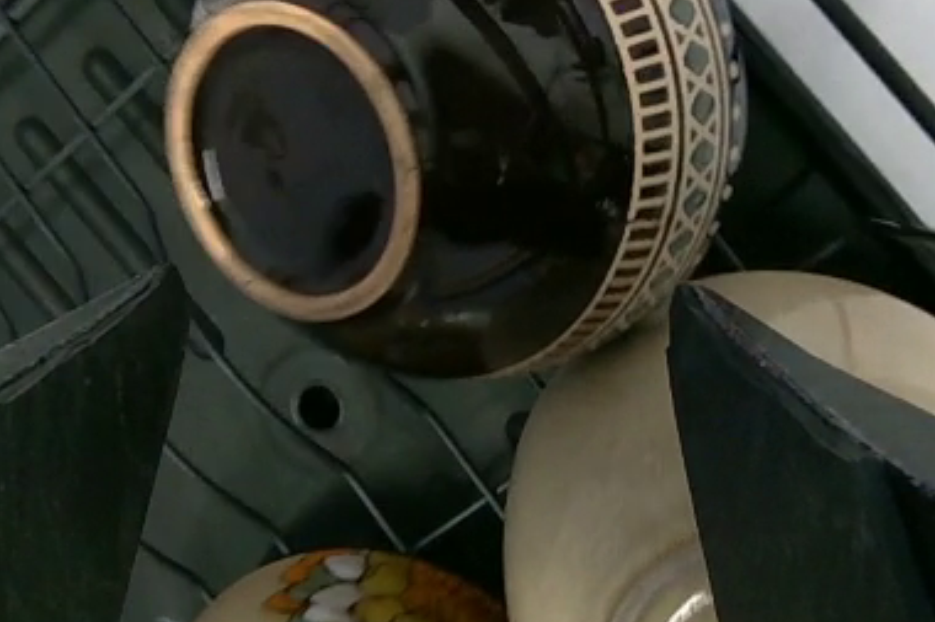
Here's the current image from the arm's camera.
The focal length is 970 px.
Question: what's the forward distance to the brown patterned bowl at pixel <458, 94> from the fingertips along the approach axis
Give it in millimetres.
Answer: 21 mm.

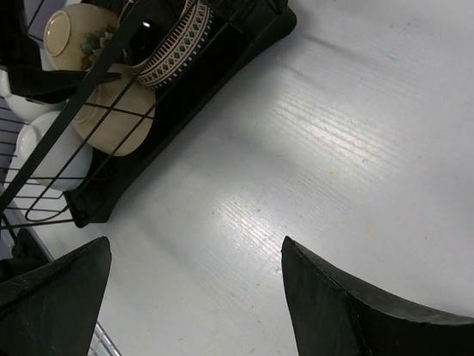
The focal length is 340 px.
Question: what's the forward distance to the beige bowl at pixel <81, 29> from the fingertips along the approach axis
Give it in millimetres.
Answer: 352 mm.

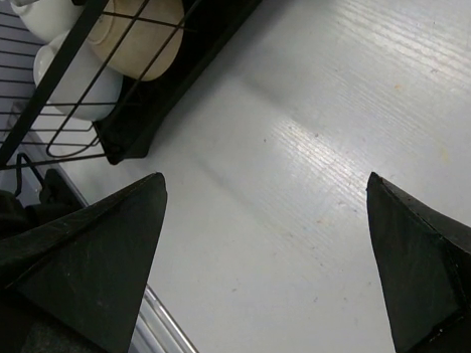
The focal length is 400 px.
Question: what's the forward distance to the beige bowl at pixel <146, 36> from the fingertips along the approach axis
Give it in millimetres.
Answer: 232 mm.

